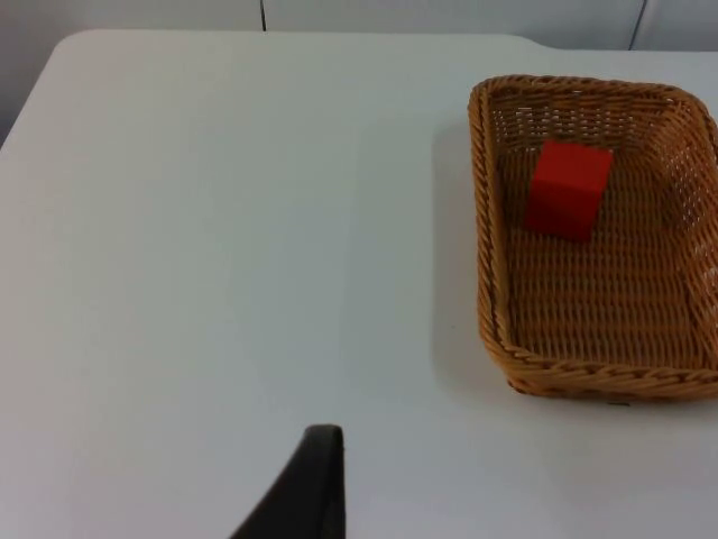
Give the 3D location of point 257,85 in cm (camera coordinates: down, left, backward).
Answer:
(-19.0, 10.3, -67.0)

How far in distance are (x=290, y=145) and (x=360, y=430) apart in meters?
0.29

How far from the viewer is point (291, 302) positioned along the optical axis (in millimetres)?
497

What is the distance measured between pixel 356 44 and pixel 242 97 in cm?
14.5

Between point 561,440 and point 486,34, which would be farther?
point 486,34

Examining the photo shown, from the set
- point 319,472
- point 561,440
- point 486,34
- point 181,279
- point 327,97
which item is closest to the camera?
point 319,472

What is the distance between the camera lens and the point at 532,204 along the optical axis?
0.51 m

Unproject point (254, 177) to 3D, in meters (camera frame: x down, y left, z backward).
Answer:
(-0.088, 0.093, -0.583)

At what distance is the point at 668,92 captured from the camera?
56.4 centimetres

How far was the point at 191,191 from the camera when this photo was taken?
0.57 m

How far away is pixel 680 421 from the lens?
0.44m

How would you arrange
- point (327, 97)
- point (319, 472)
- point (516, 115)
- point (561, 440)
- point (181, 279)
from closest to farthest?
point (319, 472) < point (561, 440) < point (181, 279) < point (516, 115) < point (327, 97)

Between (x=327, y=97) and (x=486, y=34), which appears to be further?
(x=486, y=34)

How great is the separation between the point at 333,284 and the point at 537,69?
34.9 centimetres

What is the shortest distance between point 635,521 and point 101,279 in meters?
0.39

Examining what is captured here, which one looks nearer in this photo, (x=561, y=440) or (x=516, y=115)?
(x=561, y=440)

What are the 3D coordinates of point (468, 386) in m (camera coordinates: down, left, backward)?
(0.069, -0.069, -0.455)

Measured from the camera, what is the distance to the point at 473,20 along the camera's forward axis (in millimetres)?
728

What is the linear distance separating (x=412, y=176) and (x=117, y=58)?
1.090 ft

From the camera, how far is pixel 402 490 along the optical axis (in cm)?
40.9

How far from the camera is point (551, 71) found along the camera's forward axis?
0.70m

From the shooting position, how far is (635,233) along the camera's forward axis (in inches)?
20.88

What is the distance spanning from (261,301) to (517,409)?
7.59 inches
